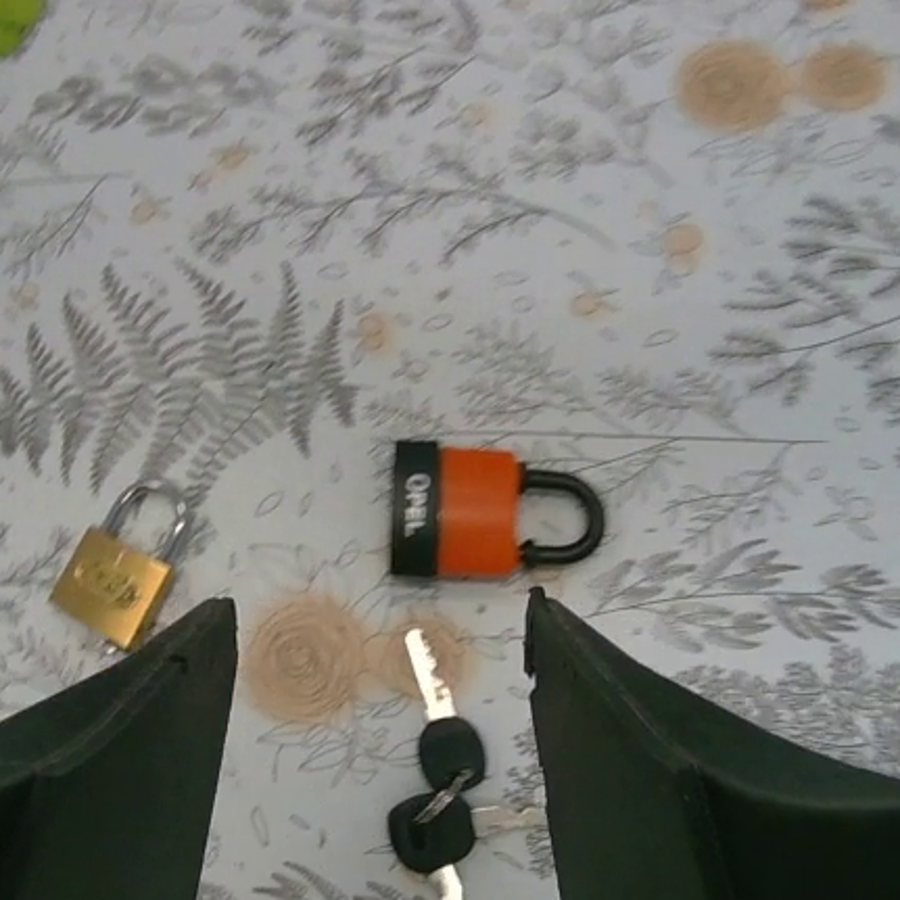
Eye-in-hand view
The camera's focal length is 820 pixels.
Exchanging the blade at (x=439, y=704) with the small brass padlock at (x=109, y=585), does the blade at (x=439, y=704) travel toward the image's right or left side?
=> left
If the small brass padlock at (x=109, y=585) were stacked directly on top of the key at (x=454, y=752), which way would the small brass padlock at (x=109, y=585) have to shift sideways in the image: left or right?
=> right
